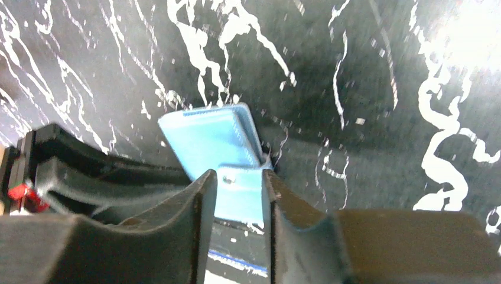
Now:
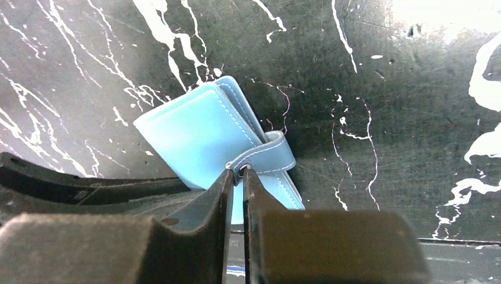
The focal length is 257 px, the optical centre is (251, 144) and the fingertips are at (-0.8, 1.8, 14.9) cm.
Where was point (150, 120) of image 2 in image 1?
[174, 125]
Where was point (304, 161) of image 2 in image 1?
[290, 181]
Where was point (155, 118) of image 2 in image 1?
[178, 125]
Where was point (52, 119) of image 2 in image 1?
[85, 97]
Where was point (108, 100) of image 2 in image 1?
[139, 95]
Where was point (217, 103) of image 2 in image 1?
[231, 126]
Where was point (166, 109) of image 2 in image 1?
[189, 120]
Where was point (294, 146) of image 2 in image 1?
[285, 168]
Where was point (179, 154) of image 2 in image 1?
[194, 158]
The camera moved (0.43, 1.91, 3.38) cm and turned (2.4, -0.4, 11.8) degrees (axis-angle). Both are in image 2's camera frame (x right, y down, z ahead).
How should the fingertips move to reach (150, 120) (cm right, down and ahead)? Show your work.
Match in image 1: (174, 125)
Lens distortion: small
Corrected for the turn = (174, 125) rotated by (-2.4, 0.4, -11.8) degrees = (175, 152)
Parallax in y = 152 - 120 = 32 px
Pixels from centre = 152 - 144 = 8 px
Depth = (focal length · move down - pixels from centre · move ahead) / parallax = (257 · 1.91 - 8 · 3.38) / 32 = (490.87 - 27.04) / 32 = 463.83 / 32 = 14.5 cm
Right of the camera = (x - centre x) · depth / focal length = (150 - 251) · 14.5 / 257 = -5.7 cm
Down from the camera = (y - centre y) · depth / focal length = (120 - 144) · 14.5 / 257 = -1.4 cm
From the fingertips = (right, down, depth) - fingertips = (-5.7, -1.4, 14.5) - (-0.8, 1.8, 14.9) = (-4.9, -3.2, -0.4) cm
Between the fingers? no
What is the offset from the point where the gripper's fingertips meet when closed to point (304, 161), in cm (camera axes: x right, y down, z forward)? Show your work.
Match in image 1: (290, 181)
Lens distortion: small
Corrected for the turn = (290, 181) rotated by (-2.4, 0.4, -11.8) degrees = (300, 183)
Parallax in y = 183 - 161 = 22 px
Pixels from centre = 183 - 144 = 39 px
Depth = (focal length · move down - pixels from centre · move ahead) / parallax = (257 · 1.91 - 39 · 3.38) / 22 = (490.87 - 131.82) / 22 = 359.05 / 22 = 16.3 cm
Right of the camera = (x - centre x) · depth / focal length = (304 - 251) · 16.3 / 257 = 3.4 cm
Down from the camera = (y - centre y) · depth / focal length = (161 - 144) · 16.3 / 257 = 1.1 cm
From the fingertips = (right, down, depth) - fingertips = (3.4, 1.1, 16.3) - (-0.8, 1.8, 14.9) = (4.2, -0.7, 1.4) cm
Between the fingers? maybe
